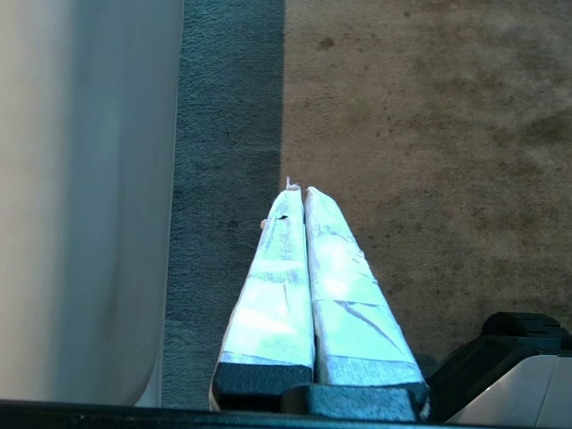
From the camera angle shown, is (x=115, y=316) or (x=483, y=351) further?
(x=483, y=351)

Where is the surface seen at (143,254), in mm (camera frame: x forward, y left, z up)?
(305, 115, -33)

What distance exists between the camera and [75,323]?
7.93 inches

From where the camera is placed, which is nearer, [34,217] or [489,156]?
[34,217]

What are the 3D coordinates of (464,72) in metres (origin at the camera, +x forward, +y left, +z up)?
(0.634, -0.285, 0.227)

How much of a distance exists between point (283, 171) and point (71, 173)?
1.420 ft

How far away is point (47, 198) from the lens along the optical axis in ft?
0.610

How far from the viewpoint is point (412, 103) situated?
628mm

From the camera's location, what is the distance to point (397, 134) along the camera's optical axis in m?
0.623

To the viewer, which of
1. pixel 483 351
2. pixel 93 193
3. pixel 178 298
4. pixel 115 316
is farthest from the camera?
pixel 178 298

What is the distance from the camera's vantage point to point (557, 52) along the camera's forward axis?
0.641 meters

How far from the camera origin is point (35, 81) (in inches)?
7.24

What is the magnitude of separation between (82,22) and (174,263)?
0.430 m

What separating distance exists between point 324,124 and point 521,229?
0.347 m

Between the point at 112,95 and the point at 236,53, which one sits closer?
the point at 112,95

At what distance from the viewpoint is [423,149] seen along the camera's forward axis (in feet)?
2.040

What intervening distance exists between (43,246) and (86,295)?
0.041m

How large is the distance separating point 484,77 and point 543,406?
0.492 meters

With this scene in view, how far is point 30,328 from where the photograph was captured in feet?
0.587

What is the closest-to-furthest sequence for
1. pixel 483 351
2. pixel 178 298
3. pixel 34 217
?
pixel 34 217 < pixel 483 351 < pixel 178 298

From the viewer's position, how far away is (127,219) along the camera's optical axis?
0.261m

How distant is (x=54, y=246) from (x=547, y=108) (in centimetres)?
71.7

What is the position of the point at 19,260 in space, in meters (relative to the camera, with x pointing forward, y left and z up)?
(0.177, 0.128, -0.022)
